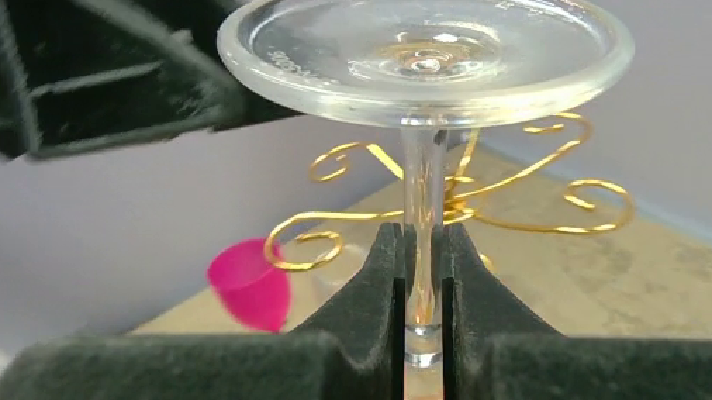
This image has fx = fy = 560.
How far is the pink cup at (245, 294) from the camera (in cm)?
58.5
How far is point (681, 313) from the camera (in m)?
0.67
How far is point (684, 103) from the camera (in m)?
0.73
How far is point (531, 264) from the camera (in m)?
0.78
